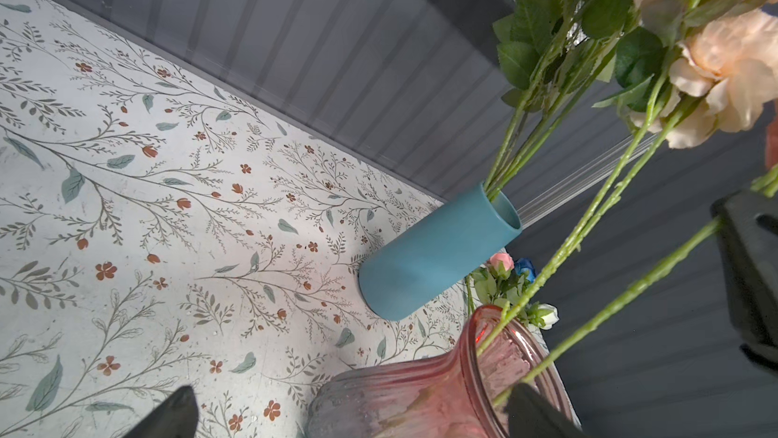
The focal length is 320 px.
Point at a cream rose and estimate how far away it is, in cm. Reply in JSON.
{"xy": [719, 54], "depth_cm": 18.3}
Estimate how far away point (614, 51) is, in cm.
26.4
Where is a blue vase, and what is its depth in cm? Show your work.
Pixel: (409, 271)
Opposite edges: (365, 300), (510, 203)
Span in the image = √((510 − 365)² + (300 − 203)²) = 174 px
Physical span ≈ 22.2 cm
Depth = focal length × physical span / span in the image = 320 × 22.2 / 174 = 40.8 cm
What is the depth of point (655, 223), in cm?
64.8
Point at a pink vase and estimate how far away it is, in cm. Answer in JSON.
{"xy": [400, 418], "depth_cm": 24.3}
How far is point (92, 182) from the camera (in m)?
0.321
